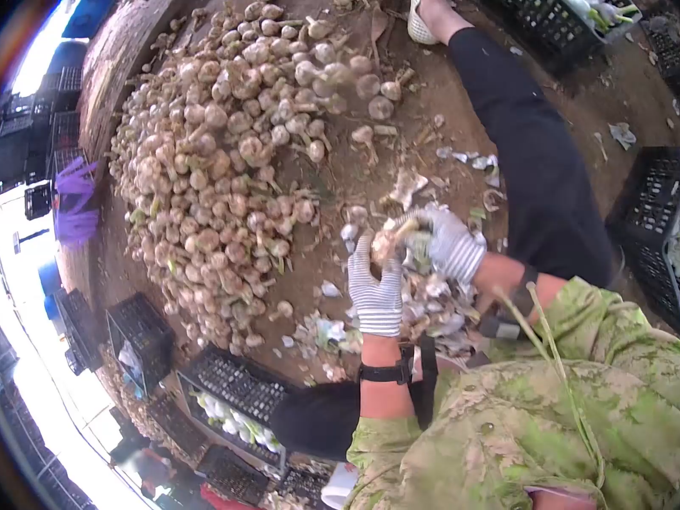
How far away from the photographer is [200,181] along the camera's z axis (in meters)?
0.525

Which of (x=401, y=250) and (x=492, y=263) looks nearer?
(x=492, y=263)

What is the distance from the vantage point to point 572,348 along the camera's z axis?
20.1cm

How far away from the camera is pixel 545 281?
23.8 centimetres

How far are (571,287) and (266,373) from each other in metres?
0.891

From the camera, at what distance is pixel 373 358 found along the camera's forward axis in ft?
1.066

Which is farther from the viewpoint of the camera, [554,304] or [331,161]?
[331,161]

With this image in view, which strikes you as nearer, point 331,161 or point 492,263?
point 492,263

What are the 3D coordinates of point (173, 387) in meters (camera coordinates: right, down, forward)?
(-1.049, 0.793, 1.207)

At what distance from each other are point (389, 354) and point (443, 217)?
0.191 meters

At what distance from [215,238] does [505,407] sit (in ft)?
2.097

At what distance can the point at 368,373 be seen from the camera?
12.67 inches

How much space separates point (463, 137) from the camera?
459mm

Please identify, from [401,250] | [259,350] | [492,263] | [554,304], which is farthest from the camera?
[259,350]

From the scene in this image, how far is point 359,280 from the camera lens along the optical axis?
0.349 meters

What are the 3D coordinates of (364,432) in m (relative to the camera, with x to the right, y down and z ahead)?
(0.028, 0.247, 0.300)

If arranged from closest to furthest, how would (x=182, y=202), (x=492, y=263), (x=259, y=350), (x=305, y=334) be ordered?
1. (x=492, y=263)
2. (x=182, y=202)
3. (x=305, y=334)
4. (x=259, y=350)

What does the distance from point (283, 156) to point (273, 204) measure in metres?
0.119

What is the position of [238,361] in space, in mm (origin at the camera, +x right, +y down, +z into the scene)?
(-375, 378, 839)

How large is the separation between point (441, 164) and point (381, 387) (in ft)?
1.436

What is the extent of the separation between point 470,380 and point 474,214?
362mm

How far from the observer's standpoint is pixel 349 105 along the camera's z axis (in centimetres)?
49.8

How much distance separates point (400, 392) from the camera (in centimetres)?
31.3
